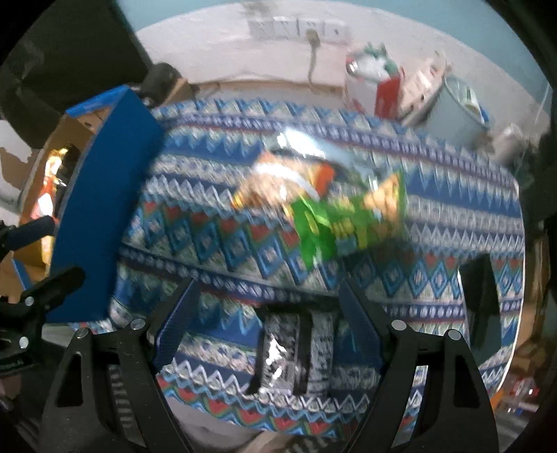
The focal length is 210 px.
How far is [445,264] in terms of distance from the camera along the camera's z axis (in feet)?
0.655

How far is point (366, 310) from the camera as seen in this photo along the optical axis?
0.081 meters

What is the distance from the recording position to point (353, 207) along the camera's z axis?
0.635 ft

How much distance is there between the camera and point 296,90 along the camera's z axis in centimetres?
75.0

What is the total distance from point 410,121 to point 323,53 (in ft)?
1.298

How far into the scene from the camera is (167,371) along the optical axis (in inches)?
7.07

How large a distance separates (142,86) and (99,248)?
788 millimetres

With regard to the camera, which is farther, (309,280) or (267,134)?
(267,134)

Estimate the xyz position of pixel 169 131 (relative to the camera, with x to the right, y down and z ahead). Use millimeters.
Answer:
(-149, -140, 275)

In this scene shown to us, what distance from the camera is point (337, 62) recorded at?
0.587 metres

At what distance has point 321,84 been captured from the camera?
2.343 feet

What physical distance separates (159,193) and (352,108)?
0.653 m

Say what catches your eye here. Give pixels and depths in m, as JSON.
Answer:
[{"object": "green bag", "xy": [334, 223], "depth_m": 0.180}, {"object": "black-and-silver packet", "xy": [282, 352], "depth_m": 0.169}]

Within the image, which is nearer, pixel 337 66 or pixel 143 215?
pixel 143 215

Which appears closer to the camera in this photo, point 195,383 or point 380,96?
point 195,383

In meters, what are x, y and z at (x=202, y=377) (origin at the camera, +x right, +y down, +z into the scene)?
(-0.071, 0.162, 0.181)

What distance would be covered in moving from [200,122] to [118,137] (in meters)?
0.118

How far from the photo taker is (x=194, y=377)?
0.589 feet
